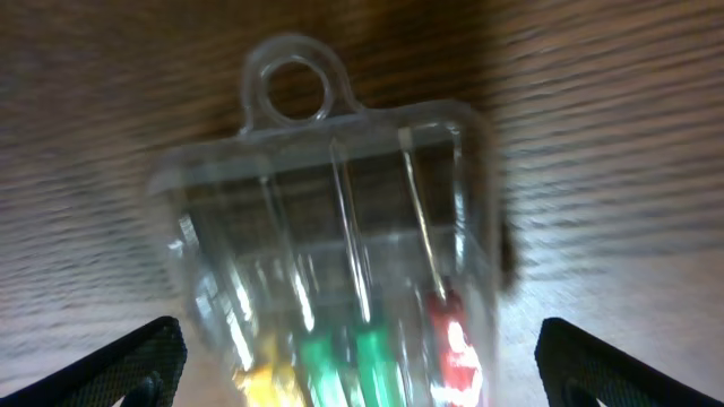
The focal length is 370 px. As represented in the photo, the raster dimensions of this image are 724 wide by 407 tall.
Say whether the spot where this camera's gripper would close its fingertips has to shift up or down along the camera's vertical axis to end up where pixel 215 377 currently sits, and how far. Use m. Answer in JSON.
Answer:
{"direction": "down", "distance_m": 0.023}

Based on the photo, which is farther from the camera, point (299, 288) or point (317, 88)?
point (299, 288)

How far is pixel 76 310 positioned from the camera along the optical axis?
0.358 ft

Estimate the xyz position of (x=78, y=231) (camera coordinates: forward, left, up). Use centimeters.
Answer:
(9.7, 7.5, -0.8)

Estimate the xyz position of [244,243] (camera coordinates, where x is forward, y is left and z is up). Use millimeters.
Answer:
(98, 30, -11)

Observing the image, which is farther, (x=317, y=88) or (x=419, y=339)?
(x=419, y=339)

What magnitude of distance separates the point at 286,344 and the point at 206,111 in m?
0.067

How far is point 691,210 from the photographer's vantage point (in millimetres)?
93

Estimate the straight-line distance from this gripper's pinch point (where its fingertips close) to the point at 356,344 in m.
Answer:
0.013

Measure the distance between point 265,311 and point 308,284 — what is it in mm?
15

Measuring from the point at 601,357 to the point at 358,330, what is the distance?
5.9cm

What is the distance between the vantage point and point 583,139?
0.085 metres

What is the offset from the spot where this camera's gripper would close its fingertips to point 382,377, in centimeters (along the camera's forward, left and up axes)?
(1.4, -0.7, -1.7)

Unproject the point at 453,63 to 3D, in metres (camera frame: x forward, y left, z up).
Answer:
(0.079, -0.020, 0.030)

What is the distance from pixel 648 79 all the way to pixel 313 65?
0.073 m

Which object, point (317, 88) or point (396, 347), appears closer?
point (317, 88)

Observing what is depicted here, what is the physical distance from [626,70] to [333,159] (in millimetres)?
67

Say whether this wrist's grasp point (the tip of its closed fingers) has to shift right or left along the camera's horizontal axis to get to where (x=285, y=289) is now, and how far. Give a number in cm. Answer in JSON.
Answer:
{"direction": "left", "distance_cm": 2.0}

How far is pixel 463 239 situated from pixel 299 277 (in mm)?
46

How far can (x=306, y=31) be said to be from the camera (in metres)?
0.076

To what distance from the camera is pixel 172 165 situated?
0.089 m

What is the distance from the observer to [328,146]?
8.6 centimetres

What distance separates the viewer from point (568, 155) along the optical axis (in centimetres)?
8.7

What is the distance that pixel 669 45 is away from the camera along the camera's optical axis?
77 mm

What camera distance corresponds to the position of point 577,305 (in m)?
0.106
